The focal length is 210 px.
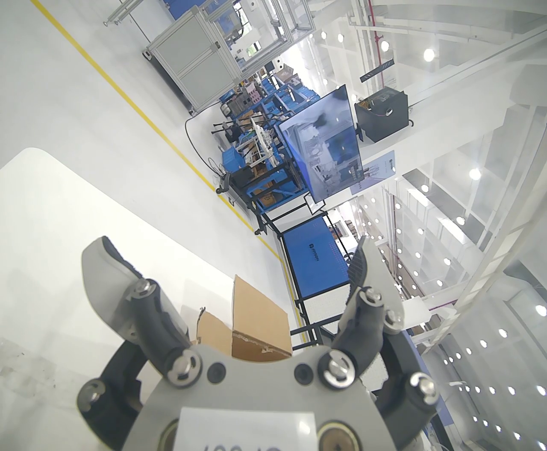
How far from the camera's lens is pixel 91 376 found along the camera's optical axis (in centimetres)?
28.4

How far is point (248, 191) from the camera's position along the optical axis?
126.92 inches

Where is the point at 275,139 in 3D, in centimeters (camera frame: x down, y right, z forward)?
(-145.3, 23.5, 331.0)

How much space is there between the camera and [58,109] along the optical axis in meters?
1.104

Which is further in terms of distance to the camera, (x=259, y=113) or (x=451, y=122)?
(x=259, y=113)

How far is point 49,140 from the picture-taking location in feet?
3.251

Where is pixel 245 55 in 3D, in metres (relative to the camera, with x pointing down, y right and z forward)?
(-2.508, -0.235, 2.845)

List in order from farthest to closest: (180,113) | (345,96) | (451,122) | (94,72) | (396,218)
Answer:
(396,218), (451,122), (180,113), (345,96), (94,72)

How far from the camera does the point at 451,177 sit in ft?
13.239

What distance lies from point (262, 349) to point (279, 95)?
5.017 metres

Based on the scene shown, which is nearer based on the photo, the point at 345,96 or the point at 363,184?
the point at 345,96

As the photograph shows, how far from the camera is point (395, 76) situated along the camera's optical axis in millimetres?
4066

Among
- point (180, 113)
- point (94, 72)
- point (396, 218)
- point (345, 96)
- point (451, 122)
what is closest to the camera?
point (94, 72)

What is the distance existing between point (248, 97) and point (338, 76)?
228.1 cm

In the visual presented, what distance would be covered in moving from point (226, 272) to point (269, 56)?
2.939m

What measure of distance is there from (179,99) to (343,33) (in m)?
4.153

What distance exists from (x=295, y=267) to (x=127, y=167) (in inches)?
117.32

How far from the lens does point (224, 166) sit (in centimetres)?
315.3

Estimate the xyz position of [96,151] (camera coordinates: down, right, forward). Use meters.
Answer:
(-0.490, -1.044, 1.245)

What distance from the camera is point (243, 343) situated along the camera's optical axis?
44.1 centimetres

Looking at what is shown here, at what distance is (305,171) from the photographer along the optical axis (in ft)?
9.048

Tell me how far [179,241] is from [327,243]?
9.127 feet

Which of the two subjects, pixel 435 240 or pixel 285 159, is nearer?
pixel 285 159
